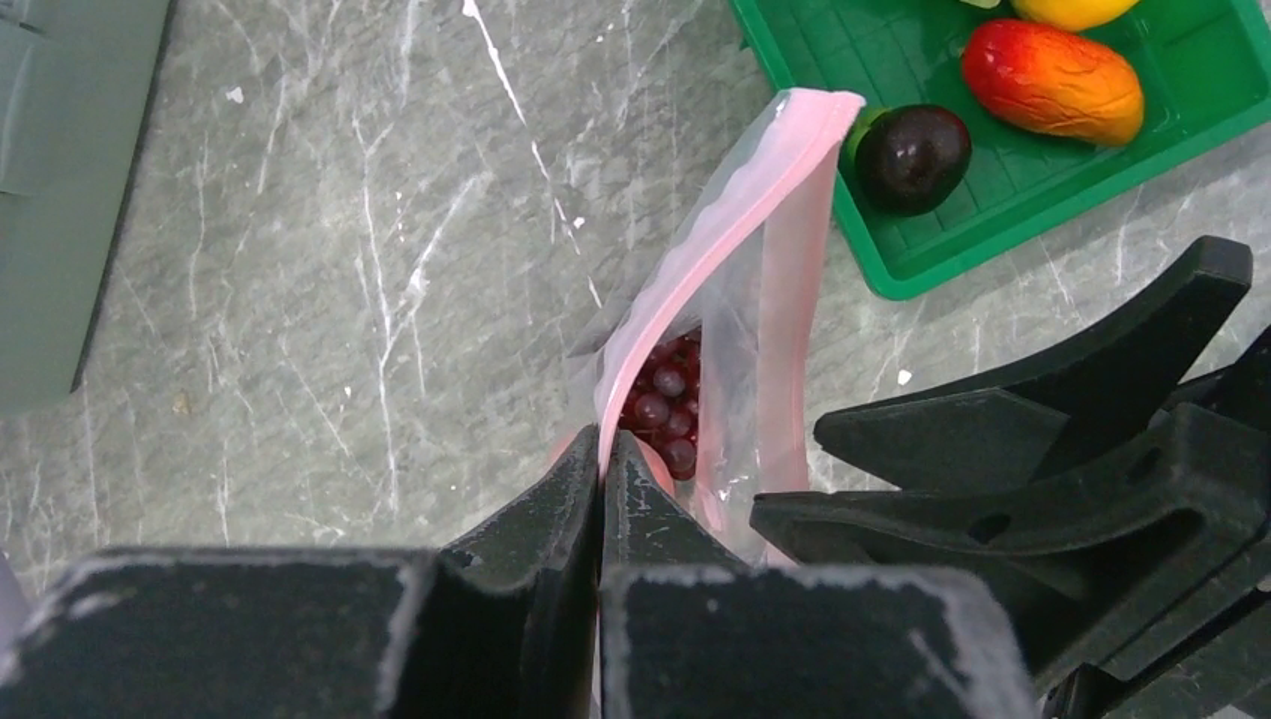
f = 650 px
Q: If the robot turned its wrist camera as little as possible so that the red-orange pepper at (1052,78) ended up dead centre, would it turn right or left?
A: Right.
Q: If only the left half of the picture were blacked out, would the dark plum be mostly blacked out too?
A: No.
